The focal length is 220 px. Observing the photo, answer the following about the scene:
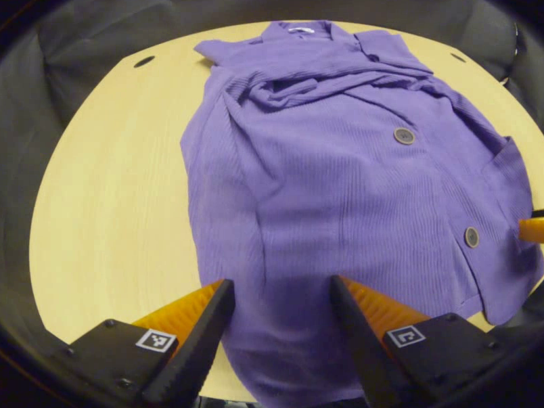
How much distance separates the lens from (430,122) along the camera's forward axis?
0.194m

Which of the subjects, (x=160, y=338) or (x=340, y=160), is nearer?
(x=160, y=338)

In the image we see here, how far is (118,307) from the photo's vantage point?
0.159m

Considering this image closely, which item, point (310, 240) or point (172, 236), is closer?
point (310, 240)

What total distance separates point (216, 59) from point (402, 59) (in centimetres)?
28.4

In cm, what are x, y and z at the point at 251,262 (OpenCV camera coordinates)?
(-1.5, 4.8, 15.3)

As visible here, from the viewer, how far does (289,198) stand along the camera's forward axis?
0.565 ft

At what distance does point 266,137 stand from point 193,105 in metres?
0.151

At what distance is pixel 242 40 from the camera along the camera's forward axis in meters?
0.342

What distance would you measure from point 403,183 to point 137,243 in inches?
10.31

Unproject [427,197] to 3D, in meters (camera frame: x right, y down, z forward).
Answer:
(0.141, -0.005, 0.159)

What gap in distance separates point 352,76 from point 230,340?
1.079 feet

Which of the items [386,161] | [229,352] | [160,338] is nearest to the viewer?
[160,338]

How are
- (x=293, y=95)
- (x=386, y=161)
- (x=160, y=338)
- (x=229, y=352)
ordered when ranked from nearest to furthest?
(x=160, y=338), (x=229, y=352), (x=386, y=161), (x=293, y=95)

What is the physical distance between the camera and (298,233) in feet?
0.537

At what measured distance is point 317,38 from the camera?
1.001 feet

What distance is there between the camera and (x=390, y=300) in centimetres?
10.1

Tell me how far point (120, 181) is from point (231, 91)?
0.183 meters

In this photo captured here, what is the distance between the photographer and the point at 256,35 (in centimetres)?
34.7

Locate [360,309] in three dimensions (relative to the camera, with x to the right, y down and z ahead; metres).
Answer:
(0.047, 0.066, 0.097)

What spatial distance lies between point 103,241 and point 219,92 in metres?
0.236

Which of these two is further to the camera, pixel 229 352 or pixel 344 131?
pixel 344 131

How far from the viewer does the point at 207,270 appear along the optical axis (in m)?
0.156
